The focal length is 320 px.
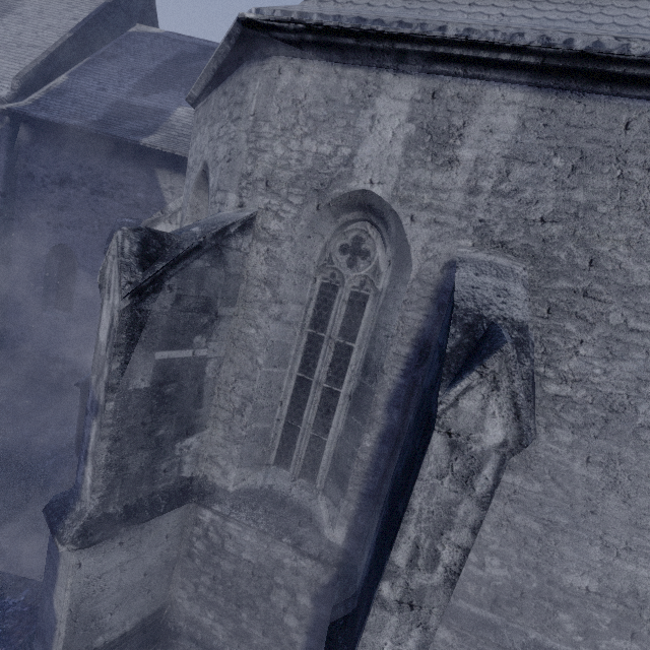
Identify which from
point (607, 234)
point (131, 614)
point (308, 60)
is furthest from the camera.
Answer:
point (131, 614)

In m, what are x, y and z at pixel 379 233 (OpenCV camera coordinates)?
(0.60, -1.02, 3.61)

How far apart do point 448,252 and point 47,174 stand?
36.1 feet

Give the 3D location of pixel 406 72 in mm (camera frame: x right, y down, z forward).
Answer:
(782, -2415, 3109)

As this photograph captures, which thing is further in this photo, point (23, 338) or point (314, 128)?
point (23, 338)

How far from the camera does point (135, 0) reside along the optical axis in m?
11.2

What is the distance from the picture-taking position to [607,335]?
292 cm

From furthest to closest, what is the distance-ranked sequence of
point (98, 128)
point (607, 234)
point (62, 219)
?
point (62, 219), point (98, 128), point (607, 234)

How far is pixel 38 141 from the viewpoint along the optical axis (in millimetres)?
8758

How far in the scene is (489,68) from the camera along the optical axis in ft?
9.34

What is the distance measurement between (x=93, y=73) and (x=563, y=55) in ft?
40.6

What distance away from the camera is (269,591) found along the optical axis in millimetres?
3992

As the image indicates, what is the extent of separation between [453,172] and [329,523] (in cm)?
411

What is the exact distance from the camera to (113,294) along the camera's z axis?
3.02m

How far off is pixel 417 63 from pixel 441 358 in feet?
8.91

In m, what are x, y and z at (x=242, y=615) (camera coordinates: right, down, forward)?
(-1.06, 3.72, 4.15)

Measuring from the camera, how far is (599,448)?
3039 millimetres

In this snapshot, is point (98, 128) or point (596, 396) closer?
point (596, 396)

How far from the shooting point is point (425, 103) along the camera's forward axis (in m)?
3.10

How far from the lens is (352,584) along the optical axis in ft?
11.2

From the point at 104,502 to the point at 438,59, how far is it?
5402mm

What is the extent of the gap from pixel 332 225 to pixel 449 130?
143cm

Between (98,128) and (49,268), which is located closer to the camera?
(98,128)
